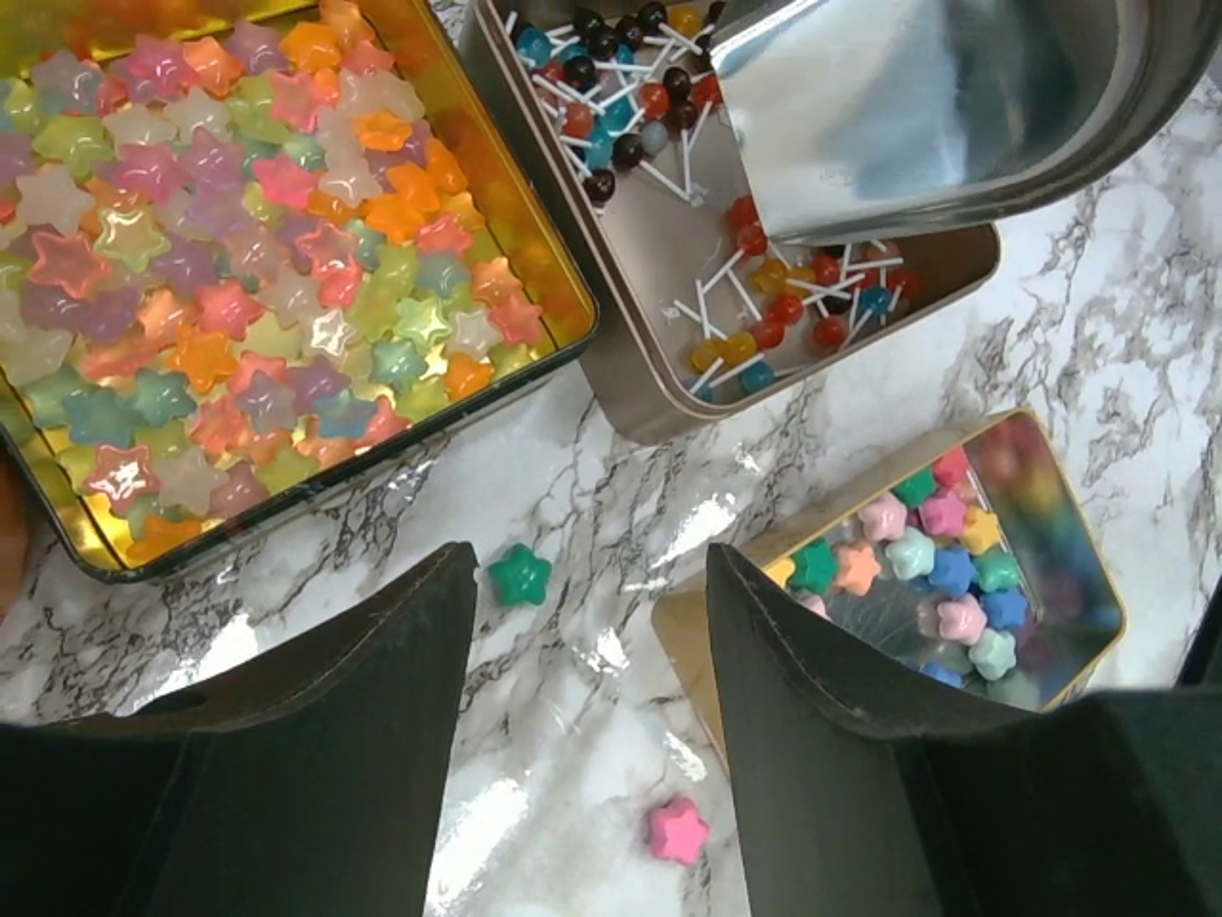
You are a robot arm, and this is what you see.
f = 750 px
Operator: Does the green star @ (520, 574) measure less than 0.042 m from side to side? Write 1 for yes and 0 for no.
Robot: 1
Operator: Looking at the pink star @ (676, 826), how wide is it?
Robot: 0.022 m
Operator: Estimate the distance that separates the green star @ (520, 574) and the gold tin @ (1020, 478).
Robot: 0.249 m
Operator: Range to the pink star @ (676, 826)?
Robot: 0.280 m
